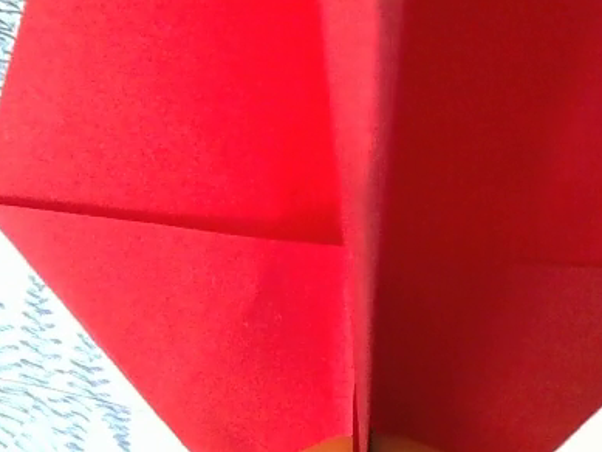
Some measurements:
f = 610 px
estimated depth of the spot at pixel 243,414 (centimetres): 11.0
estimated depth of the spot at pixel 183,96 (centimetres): 12.0
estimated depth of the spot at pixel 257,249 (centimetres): 11.0
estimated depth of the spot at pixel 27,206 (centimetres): 12.1
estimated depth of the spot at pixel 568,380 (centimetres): 9.6
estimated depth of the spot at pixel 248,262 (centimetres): 11.0
